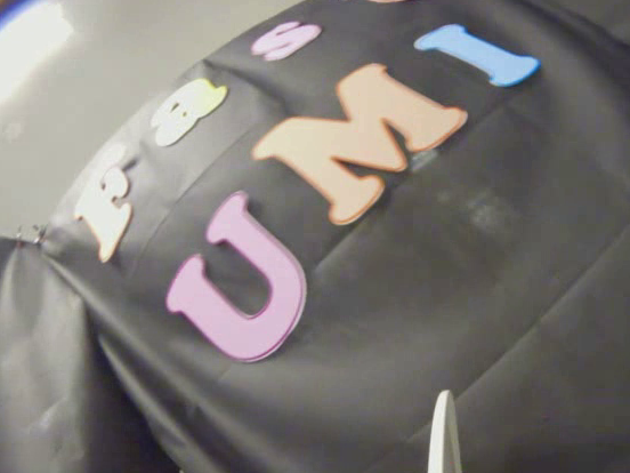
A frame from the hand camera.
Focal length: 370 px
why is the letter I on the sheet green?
It's not green, the I is blue.
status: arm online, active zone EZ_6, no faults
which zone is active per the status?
EZ_6
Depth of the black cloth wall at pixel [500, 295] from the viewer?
0.475 m.
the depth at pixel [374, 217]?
0.606 m.
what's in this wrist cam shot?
Colorful cut-out letters are attached to a black sheet, with a light-colored tip poking in at the bottom edge.
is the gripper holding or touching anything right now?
No, it doesn't appear to be holding or touching anything.
